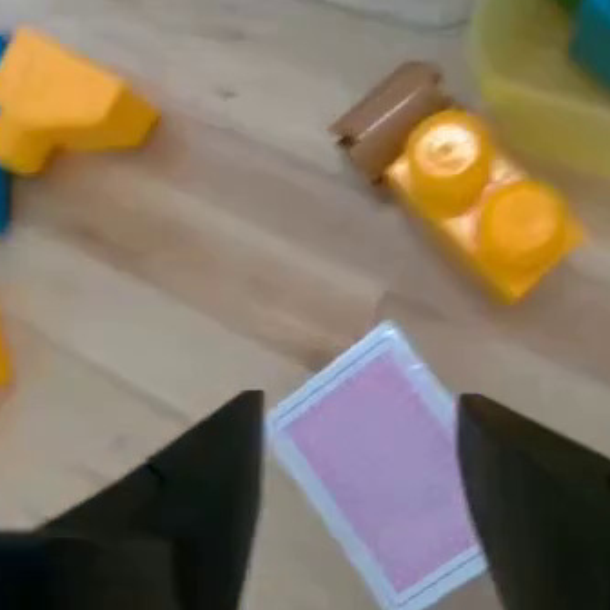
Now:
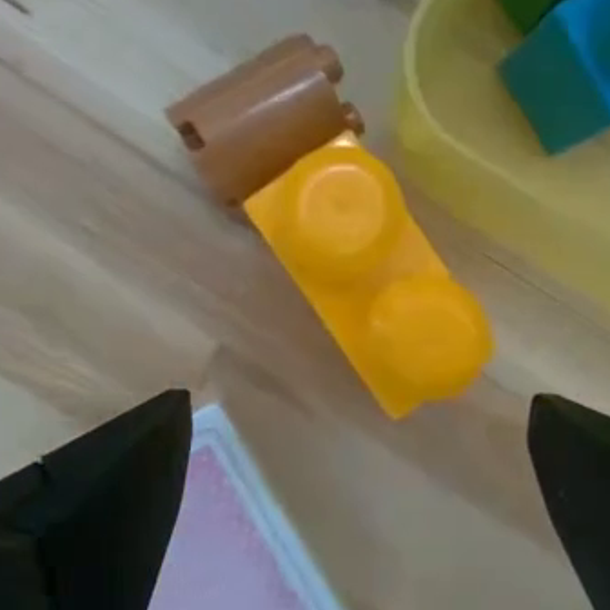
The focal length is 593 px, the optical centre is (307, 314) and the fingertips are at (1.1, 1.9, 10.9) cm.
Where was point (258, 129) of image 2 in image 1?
[391, 125]
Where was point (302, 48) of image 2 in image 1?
[409, 69]
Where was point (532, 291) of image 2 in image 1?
out of view
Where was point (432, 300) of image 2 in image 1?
[522, 194]
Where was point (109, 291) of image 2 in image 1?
[306, 265]
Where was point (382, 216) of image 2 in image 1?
[476, 149]
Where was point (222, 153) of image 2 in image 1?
[369, 146]
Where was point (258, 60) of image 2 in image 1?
[383, 83]
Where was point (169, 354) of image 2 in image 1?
[350, 301]
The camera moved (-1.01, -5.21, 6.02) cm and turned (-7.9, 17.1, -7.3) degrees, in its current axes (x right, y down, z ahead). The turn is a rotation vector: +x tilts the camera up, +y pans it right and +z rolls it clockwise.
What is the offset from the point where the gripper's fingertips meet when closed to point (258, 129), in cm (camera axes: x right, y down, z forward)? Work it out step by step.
Same point in image 1: (391, 125)
Lens distortion: small
With the camera's turn undone = (391, 125) rotated by (7.9, -17.1, 7.3) degrees = (243, 32)
Parallax in y = 32 - 129 = -97 px
Pixels from centre = 32 - 314 = -282 px
Depth = (focal length * move down - pixels from centre * move ahead) / parallax = (593 * (-5.21) - (-282) * 6.02) / (-97) = (-3089.53 - (-1697.64)) / (-97) = -1391.89 / (-97) = 14.3 cm
Right of the camera = (x - centre x) * depth / focal length = (258 - 307) * 14.3 / 593 = -1.2 cm
Down from the camera = (y - centre y) * depth / focal length = (129 - 314) * 14.3 / 593 = -4.5 cm
Offset = (right, down, depth) - fingertips = (-1.2, -4.5, 14.3) - (1.1, 1.9, 10.9) = (-2.3, -6.4, 3.4) cm
Between the fingers? no
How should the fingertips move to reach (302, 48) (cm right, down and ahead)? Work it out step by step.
Same point in image 1: (409, 69)
Lens distortion: small
With the camera's turn undone = (409, 69) rotated by (7.9, -17.1, 7.3) degrees = (269, -24)
Parallax in y = -24 - 48 = -72 px
Pixels from centre = -24 - 314 = -338 px
Depth = (focal length * move down - pixels from centre * move ahead) / parallax = (593 * (-5.21) - (-338) * 6.02) / (-72) = (-3089.53 - (-2034.76)) / (-72) = -1054.77 / (-72) = 14.6 cm
Right of the camera = (x - centre x) * depth / focal length = (302 - 307) * 14.6 / 593 = -0.1 cm
Down from the camera = (y - centre y) * depth / focal length = (48 - 314) * 14.6 / 593 = -6.5 cm
Offset = (right, down, depth) - fingertips = (-0.1, -6.5, 14.6) - (1.1, 1.9, 10.9) = (-1.2, -8.4, 3.7) cm
Between the fingers? no
